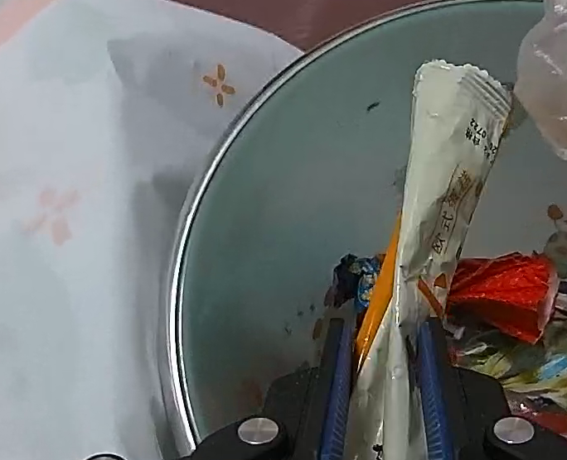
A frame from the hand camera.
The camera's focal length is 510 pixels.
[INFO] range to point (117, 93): 16.7 cm
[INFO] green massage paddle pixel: no green massage paddle in this image
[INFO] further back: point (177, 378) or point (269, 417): point (177, 378)
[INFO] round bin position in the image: (217, 195)
